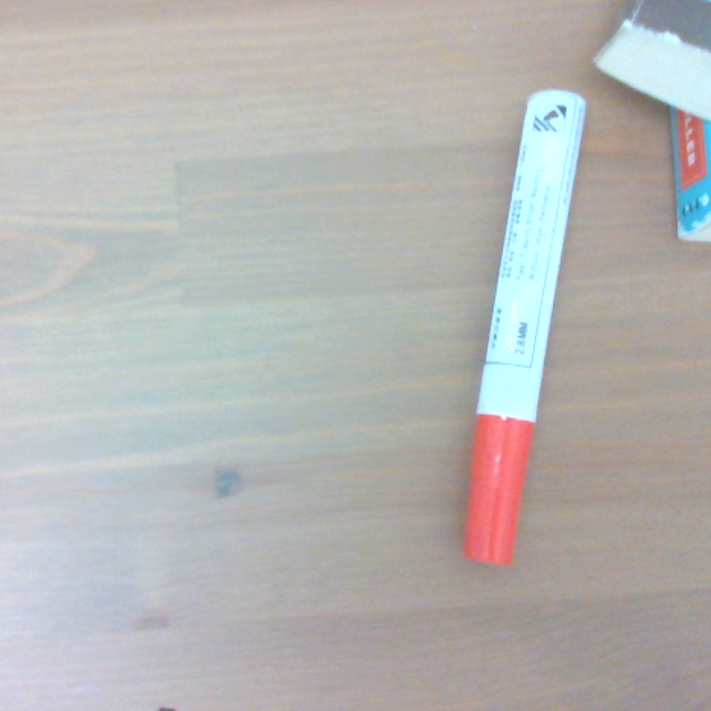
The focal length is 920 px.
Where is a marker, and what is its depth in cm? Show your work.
Pixel: (556, 111)
Edges: (482, 561), (558, 92)
Size in the image = √((558 - 482)² + (561 - 92)²) = 475 px
True size ≈ 13.3 cm
Depth = focal length · true size / size in the image = 920 · 13.3 / 475 = 25.8 cm
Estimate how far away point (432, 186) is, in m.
0.277
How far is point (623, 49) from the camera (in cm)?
24.5
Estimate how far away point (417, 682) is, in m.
0.258
